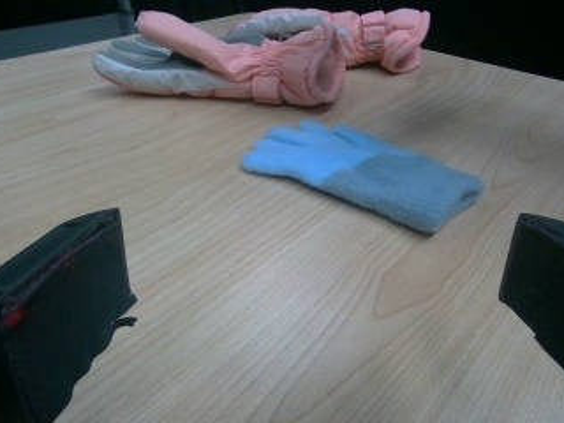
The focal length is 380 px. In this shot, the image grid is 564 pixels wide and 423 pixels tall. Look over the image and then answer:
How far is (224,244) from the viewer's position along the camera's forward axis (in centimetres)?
18.7

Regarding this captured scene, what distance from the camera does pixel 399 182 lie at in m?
0.204

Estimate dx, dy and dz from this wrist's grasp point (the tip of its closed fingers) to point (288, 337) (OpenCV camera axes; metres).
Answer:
(-0.006, 0.041, 0.032)

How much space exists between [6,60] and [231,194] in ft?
1.187

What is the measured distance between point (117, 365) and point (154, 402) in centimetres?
2.1

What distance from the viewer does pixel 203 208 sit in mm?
208

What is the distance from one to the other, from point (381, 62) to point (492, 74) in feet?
0.372

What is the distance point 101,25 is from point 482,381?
124.8 cm

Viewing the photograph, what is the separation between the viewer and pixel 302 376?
13.4 centimetres

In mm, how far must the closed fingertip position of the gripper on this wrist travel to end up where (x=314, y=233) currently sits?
81

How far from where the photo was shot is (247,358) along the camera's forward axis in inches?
5.46

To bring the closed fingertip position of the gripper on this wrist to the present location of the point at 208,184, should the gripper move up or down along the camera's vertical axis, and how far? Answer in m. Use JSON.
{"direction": "up", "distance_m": 0.024}

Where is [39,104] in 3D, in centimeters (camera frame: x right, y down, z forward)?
(-20.3, -8.9, 31.6)

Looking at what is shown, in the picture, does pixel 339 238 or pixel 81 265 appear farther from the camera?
pixel 339 238

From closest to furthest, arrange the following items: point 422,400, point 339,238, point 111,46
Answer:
point 422,400
point 339,238
point 111,46

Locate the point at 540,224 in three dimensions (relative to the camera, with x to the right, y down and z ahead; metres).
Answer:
(0.055, 0.003, 0.081)

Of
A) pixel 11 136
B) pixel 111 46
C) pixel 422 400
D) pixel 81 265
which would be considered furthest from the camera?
pixel 111 46

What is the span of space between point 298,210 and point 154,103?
0.610ft

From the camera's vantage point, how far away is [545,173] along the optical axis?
0.242 meters

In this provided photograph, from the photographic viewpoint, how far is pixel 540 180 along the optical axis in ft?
0.775

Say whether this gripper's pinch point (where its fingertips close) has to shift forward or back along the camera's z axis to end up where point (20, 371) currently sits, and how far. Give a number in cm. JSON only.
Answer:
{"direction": "back", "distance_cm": 5.7}

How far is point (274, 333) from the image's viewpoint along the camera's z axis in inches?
5.79

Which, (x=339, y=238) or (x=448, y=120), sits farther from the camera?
(x=448, y=120)

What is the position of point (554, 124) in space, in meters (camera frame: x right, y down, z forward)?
(0.215, -0.069, 0.302)

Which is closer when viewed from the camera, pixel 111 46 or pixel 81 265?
pixel 81 265

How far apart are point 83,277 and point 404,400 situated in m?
0.109

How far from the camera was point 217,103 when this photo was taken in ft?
1.058
